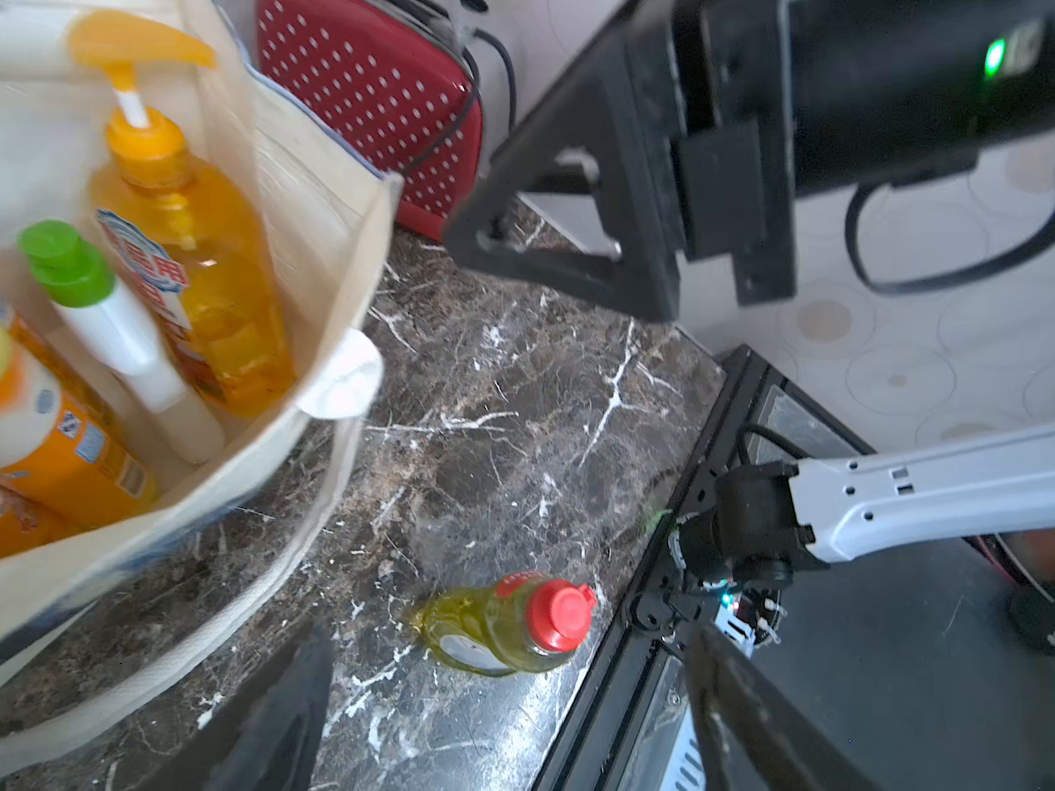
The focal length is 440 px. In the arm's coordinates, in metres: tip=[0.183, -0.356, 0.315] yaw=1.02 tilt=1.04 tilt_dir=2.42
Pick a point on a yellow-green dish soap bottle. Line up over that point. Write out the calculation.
Yellow-green dish soap bottle: at (519, 624)
Going straight down, the gripper lands at: (396, 669)
Error right in the picture ≈ 0.044 m
Error up in the picture ≈ 0.016 m
Picture right, in the arm's axes = (cos(yaw), sin(yaw)) = (cos(1.02), sin(1.02)) = (0.523, 0.852)
Picture up, in the arm's axes = (-sin(yaw), cos(yaw)) = (-0.852, 0.523)
Move = error right × picture right + error up × picture up = 0.044 × (0.523, 0.852) + 0.016 × (-0.852, 0.523) = (0.009, 0.046) m
Goal = tip + move = (0.183, -0.356) + (0.009, 0.046) = (0.192, -0.310) m
Distance to move = √(0.009² + 0.046²) = 0.047 m
Lined up to begin with (within 0.02 m)? 0.047 ≥ 0.02, so no
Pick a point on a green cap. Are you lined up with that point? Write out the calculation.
Green cap: at (70, 267)
Going straight down, the gripper lands at: (396, 669)
Error right in the picture ≈ -0.195 m
Error up in the picture ≈ 0.159 m
Picture right, in the arm's axes = (cos(yaw), sin(yaw)) = (cos(1.02), sin(1.02)) = (0.523, 0.852)
Picture up, in the arm's axes = (-sin(yaw), cos(yaw)) = (-0.852, 0.523)
Move = error right × picture right + error up × picture up = -0.195 × (0.523, 0.852) + 0.159 × (-0.852, 0.523) = (-0.237, -0.083) m
Goal = tip + move = (0.183, -0.356) + (-0.237, -0.083) = (-0.054, -0.439) m
Distance to move = √((-0.237)² + (-0.083)²) = 0.251 m
Lined up (within 0.02 m)? 0.251 ≥ 0.02, so no
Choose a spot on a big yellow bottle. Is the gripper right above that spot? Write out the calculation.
Big yellow bottle: at (180, 223)
Going straight down, the gripper lands at: (396, 669)
Error right in the picture ≈ -0.158 m
Error up in the picture ≈ 0.195 m
Picture right, in the arm's axes = (cos(yaw), sin(yaw)) = (cos(1.02), sin(1.02)) = (0.523, 0.852)
Picture up, in the arm's axes = (-sin(yaw), cos(yaw)) = (-0.852, 0.523)
Move = error right × picture right + error up × picture up = -0.158 × (0.523, 0.852) + 0.195 × (-0.852, 0.523) = (-0.249, -0.033) m
Goal = tip + move = (0.183, -0.356) + (-0.249, -0.033) = (-0.066, -0.389) m
Distance to move = √((-0.249)² + (-0.033)²) = 0.251 m
Lined up (within 0.02 m)? 0.251 ≥ 0.02, so no
